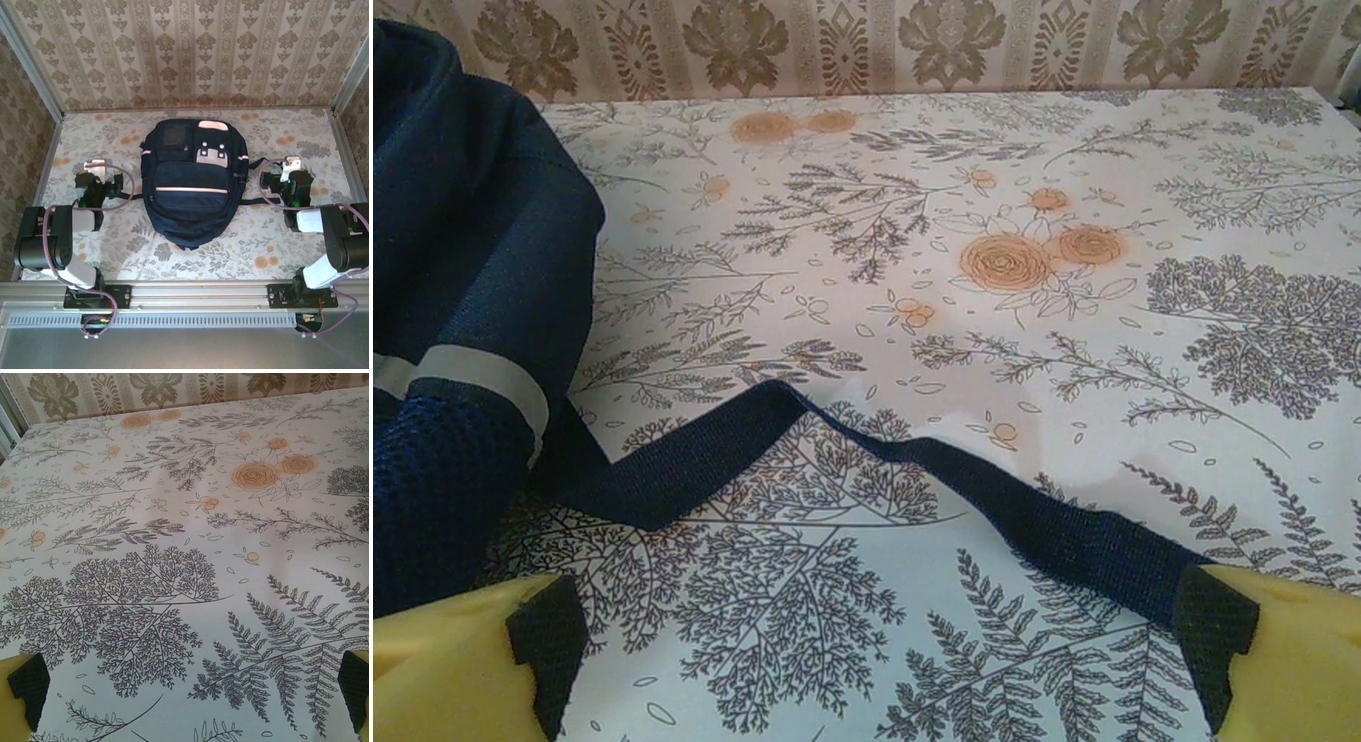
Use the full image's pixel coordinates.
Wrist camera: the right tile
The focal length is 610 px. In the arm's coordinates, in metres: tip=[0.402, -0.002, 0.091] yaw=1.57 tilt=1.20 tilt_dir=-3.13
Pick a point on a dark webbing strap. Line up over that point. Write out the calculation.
Dark webbing strap: pixel (1051, 528)
Spot straight below the gripper: (888, 727)
Offset right in the image ~ 0.051 m
Offset up in the image ~ 0.049 m
Image right, in the arm's axes = (cos(yaw), sin(yaw)) = (cos(1.57), sin(1.57)) = (0.001, 1.000)
Image up, in the arm's axes = (-sin(yaw), cos(yaw)) = (-1.000, 0.001)
Move = offset right * image right + offset up * image up = 0.051 * (0.001, 1.000) + 0.049 * (-1.000, 0.001) = (-0.049, 0.051) m
Goal = tip + move = (0.402, -0.002) + (-0.049, 0.051) = (0.353, 0.049) m
Distance to move = sqrt((-0.049)**2 + 0.051**2) = 0.071 m
Lined up to begin with (within 0.02 m)? 0.071 >= 0.02, so no
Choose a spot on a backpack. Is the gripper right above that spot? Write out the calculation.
Backpack: pixel (467, 310)
Spot straight below the gripper: (888, 727)
Offset right in the image ~ -0.108 m
Offset up in the image ~ 0.084 m
Image right, in the arm's axes = (cos(yaw), sin(yaw)) = (cos(1.57), sin(1.57)) = (0.001, 1.000)
Image up, in the arm's axes = (-sin(yaw), cos(yaw)) = (-1.000, 0.001)
Move = offset right * image right + offset up * image up = -0.108 * (0.001, 1.000) + 0.084 * (-1.000, 0.001) = (-0.084, -0.108) m
Goal = tip + move = (0.402, -0.002) + (-0.084, -0.108) = (0.318, -0.110) m
Distance to move = sqrt((-0.084)**2 + (-0.108)**2) = 0.137 m
Lined up (within 0.02 m)? 0.137 >= 0.02, so no
